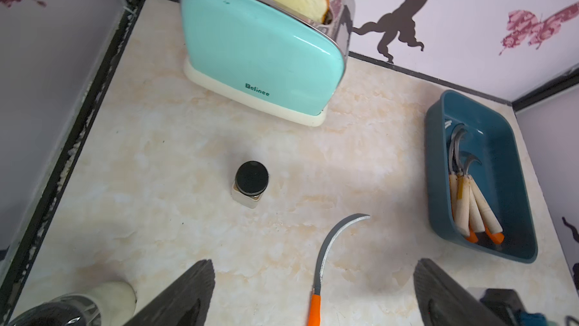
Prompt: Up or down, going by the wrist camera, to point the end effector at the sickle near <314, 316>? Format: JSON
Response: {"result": "down"}

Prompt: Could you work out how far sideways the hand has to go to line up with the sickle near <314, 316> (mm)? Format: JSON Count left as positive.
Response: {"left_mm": -5}

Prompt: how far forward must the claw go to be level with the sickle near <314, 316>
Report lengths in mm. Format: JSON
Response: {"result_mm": 126}

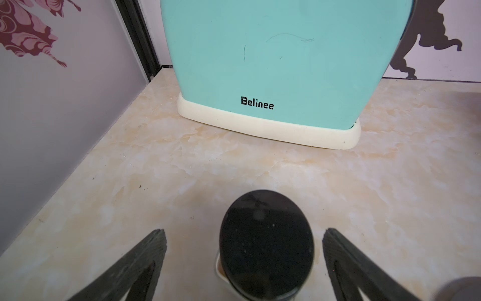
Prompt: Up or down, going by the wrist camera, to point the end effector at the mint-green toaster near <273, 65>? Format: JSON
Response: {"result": "up"}

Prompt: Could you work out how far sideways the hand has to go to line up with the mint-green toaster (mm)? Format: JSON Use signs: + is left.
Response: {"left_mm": -32}

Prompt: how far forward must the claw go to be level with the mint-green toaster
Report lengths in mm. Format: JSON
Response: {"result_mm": 127}

